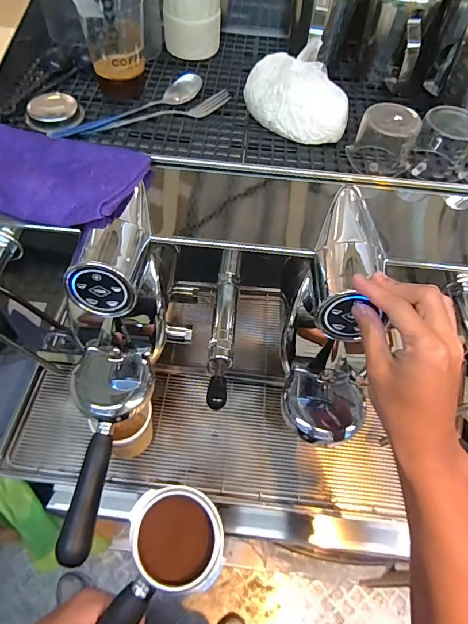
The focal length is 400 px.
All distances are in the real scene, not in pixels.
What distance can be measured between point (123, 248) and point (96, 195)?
5.9 centimetres

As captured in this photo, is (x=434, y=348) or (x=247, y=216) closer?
(x=434, y=348)

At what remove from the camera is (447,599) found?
1.004ft

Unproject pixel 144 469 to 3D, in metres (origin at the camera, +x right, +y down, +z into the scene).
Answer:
(-0.129, 0.224, 0.581)

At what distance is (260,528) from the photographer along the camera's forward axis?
3.051 feet

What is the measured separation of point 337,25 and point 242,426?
0.57 metres

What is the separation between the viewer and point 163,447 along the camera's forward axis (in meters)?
0.59

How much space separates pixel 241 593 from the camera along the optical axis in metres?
1.30

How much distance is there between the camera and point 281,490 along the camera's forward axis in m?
0.56

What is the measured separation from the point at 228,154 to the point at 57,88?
9.62 inches

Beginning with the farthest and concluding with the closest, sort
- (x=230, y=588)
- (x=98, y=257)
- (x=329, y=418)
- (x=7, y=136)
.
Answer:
(x=230, y=588) → (x=329, y=418) → (x=7, y=136) → (x=98, y=257)

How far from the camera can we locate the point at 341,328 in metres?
0.39

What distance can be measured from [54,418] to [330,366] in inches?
16.83

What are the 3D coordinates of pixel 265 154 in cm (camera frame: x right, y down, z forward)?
(3.7, -18.2, 45.9)

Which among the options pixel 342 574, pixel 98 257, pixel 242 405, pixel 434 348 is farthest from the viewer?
pixel 342 574

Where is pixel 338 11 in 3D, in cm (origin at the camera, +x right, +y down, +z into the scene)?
(13.2, -38.0, 49.4)

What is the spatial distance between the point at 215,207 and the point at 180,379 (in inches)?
21.60

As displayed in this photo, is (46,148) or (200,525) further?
(46,148)

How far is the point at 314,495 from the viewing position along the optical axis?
22.56 inches

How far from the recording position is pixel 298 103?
45.1cm

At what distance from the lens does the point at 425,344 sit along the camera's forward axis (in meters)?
0.31

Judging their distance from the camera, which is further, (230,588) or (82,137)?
(230,588)

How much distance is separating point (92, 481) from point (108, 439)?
44 mm
